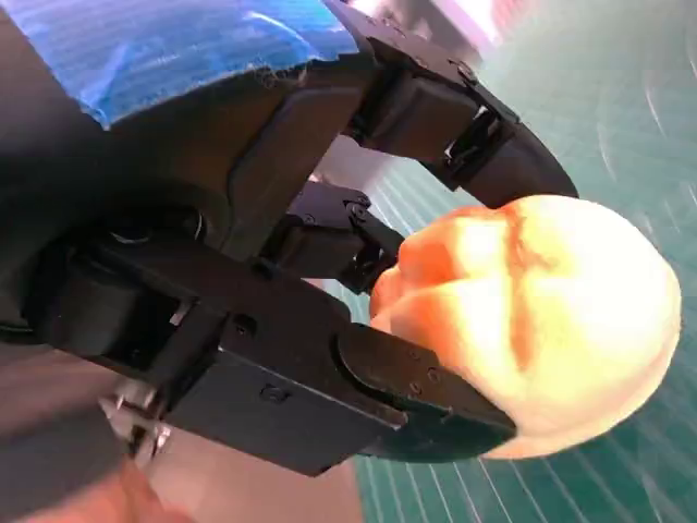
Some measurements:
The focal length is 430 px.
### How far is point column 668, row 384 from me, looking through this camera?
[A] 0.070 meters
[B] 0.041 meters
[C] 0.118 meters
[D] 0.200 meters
[C]

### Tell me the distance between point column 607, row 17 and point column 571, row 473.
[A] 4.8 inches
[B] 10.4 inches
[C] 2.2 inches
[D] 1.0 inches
[B]

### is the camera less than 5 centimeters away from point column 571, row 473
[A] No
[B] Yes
[A]

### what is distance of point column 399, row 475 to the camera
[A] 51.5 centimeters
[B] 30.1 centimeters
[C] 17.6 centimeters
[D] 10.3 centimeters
[C]

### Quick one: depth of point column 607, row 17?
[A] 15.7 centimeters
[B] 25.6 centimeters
[B]

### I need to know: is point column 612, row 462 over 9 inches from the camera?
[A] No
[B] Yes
[A]

